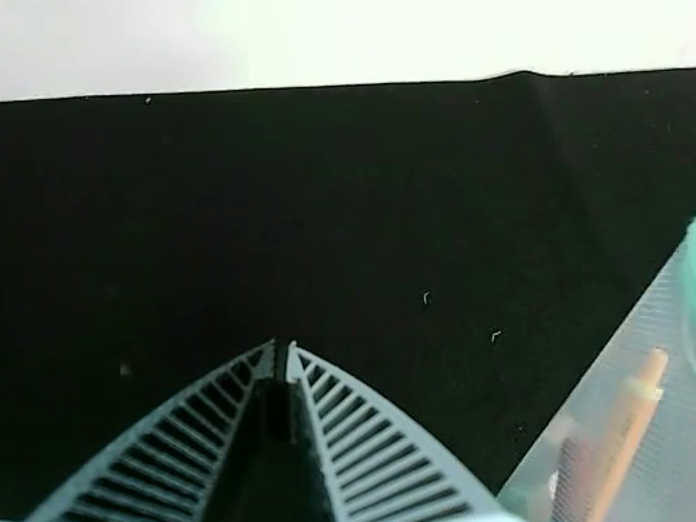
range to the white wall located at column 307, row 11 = 16.2in
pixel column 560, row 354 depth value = 13.4in
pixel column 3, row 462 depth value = 10.4in
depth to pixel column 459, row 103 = 16.0in
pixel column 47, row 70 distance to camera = 14.1in
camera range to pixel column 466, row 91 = 16.2in
